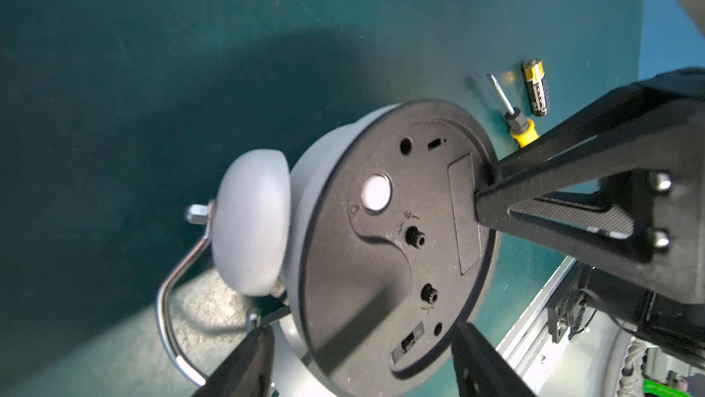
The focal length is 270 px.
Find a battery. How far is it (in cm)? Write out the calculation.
Pixel: (531, 67)
Edge pixels: (531, 60), (543, 115)
Apparent size = sqrt((543 - 531)^2 + (115 - 60)^2) = 56 px
Real size ≈ 5.0 cm
Depth = focal length * real size / apparent size = 270 * 5.0 / 56 = 24.1 cm
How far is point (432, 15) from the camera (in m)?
0.167
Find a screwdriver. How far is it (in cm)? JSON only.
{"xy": [523, 133], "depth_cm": 23.1}
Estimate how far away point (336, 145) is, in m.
0.096
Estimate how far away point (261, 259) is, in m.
0.086
